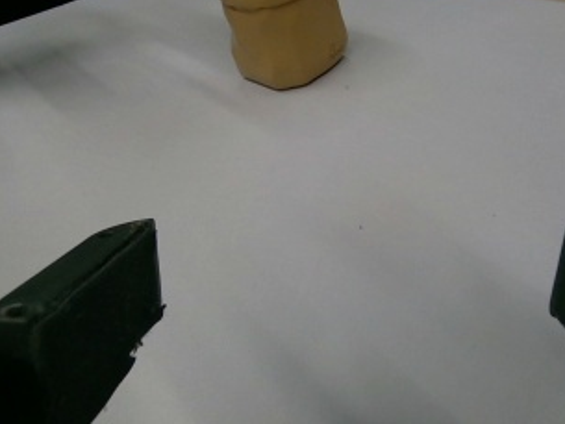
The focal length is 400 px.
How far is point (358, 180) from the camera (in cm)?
21.2
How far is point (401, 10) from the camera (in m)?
0.35
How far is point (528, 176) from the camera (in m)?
0.20
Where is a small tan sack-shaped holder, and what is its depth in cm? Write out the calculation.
Pixel: (284, 30)
Endpoints: (232, 40), (340, 11)
Apparent span = sqrt((340 - 232)^2 + (40 - 11)^2) = 112 px
Physical span ≈ 7.6 cm
Distance from the camera = focal length * physical span / apparent span = 400 * 7.6 / 112 = 27.1 cm
